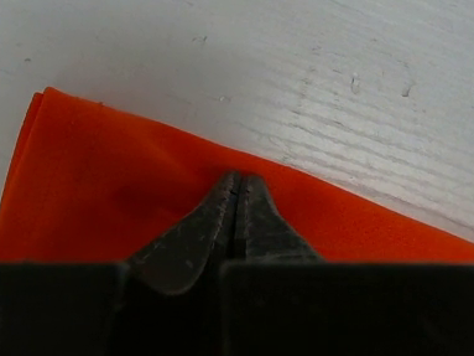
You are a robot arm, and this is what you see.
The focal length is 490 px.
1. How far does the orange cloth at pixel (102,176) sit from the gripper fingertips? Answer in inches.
Roughly 1.7 in.
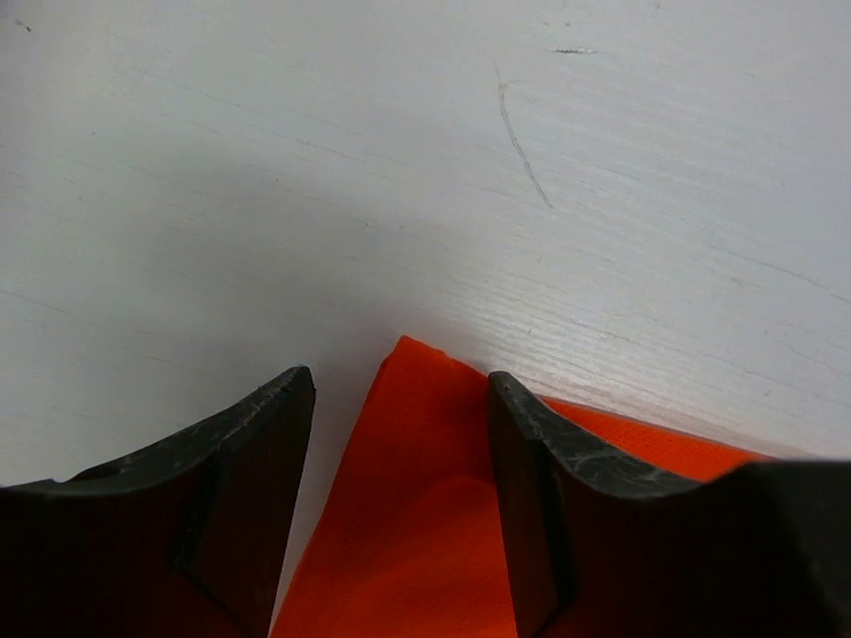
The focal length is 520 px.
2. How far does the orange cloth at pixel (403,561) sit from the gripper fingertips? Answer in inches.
Roughly 2.1 in.
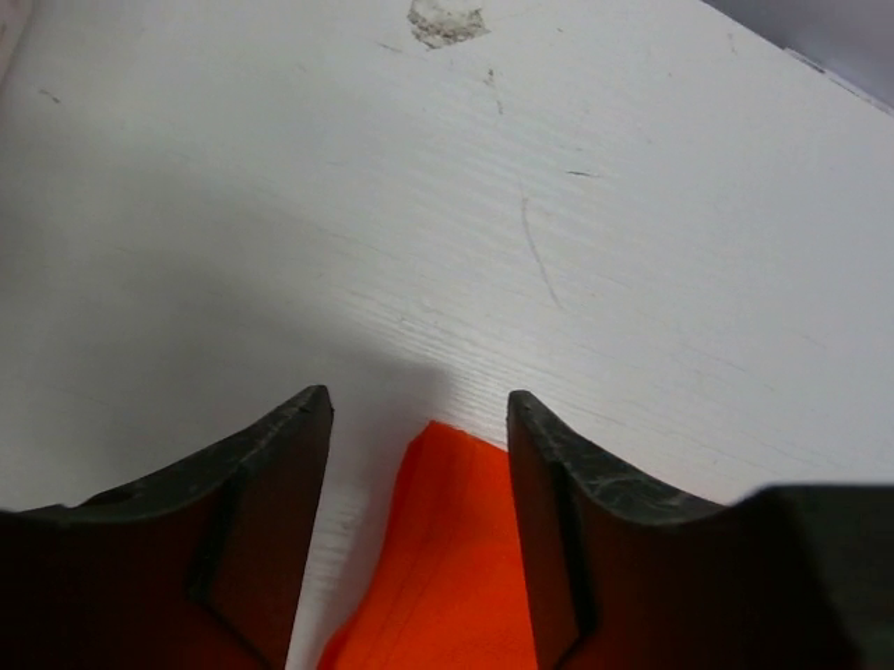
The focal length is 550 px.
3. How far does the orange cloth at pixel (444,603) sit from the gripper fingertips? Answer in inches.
Roughly 3.1 in.
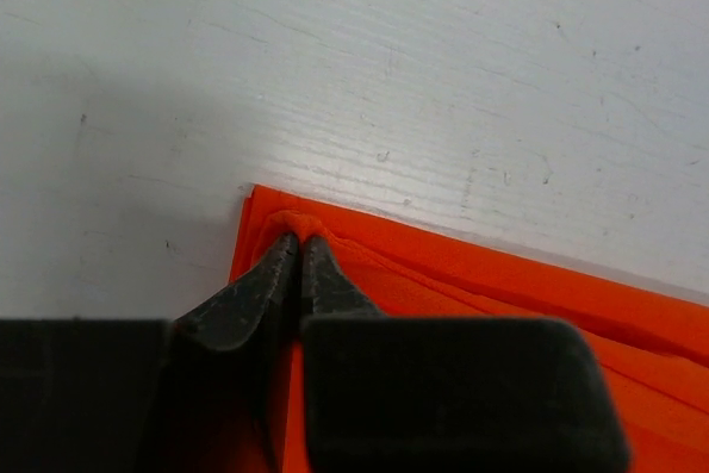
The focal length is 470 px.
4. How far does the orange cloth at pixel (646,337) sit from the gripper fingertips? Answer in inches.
Roughly 5.9 in.
